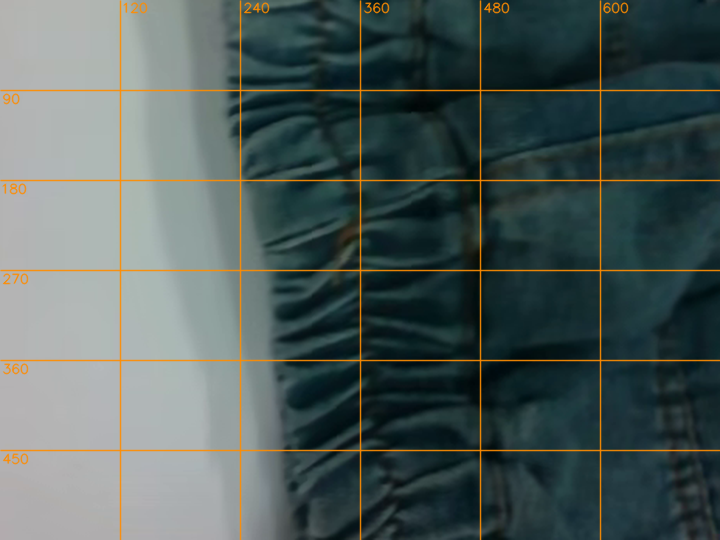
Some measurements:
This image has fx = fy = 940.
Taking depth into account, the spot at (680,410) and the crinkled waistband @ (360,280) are 87 mm apart.
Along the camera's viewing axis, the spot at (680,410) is 225 mm out.
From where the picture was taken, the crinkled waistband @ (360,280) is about 188 mm away.
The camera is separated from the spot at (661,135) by 206 mm.
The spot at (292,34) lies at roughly 182 mm from the camera.
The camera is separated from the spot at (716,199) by 207 mm.
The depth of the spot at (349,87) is 188 mm.
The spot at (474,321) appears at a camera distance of 197 mm.
